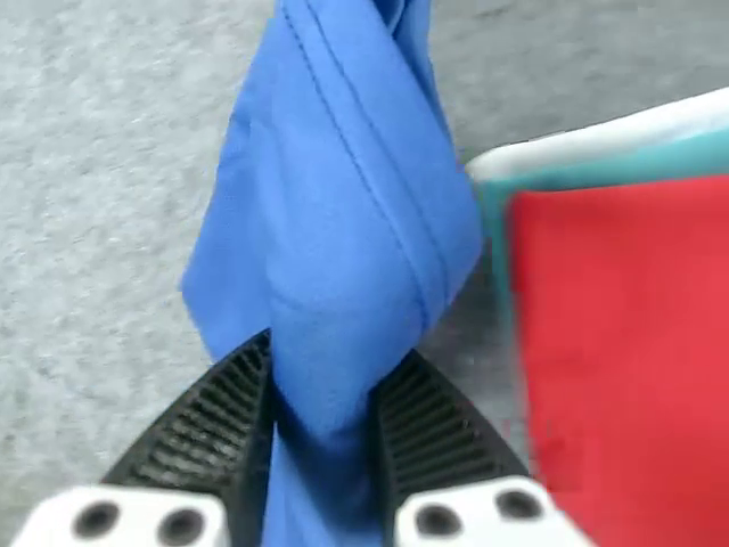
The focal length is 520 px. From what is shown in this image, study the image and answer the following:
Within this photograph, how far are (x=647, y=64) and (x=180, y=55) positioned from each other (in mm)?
220

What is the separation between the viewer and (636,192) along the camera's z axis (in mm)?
185

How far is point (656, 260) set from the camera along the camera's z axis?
0.596ft

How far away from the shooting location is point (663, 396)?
0.590ft

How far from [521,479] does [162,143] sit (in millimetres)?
245

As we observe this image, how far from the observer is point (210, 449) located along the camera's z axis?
90 millimetres

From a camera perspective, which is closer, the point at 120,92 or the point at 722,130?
the point at 722,130

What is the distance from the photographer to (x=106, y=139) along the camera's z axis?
0.276 metres

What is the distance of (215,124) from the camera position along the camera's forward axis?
0.859ft

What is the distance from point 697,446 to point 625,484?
0.028 m

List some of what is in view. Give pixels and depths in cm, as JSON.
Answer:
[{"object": "white shirt", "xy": [604, 141], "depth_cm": 20.8}]

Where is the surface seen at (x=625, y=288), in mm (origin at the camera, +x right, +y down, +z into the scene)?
(95, 8, 184)

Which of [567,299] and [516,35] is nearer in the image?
[567,299]

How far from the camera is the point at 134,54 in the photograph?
0.891ft

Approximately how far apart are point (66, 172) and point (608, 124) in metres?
0.269

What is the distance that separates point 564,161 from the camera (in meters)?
0.209

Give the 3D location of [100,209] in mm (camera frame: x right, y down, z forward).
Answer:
(-138, -31, 278)

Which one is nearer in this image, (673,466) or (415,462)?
(415,462)
